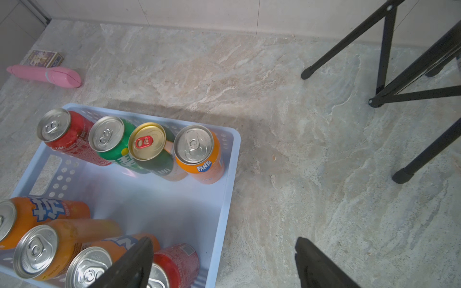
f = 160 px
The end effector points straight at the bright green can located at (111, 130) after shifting seventeen centimetres to the left and one centimetre up.
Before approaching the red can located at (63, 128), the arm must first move twenty-five centimetres to the left and one centimetre up.
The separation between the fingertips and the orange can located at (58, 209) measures thirty-two centimetres.
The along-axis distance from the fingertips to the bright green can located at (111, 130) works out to sixteen centimetres.
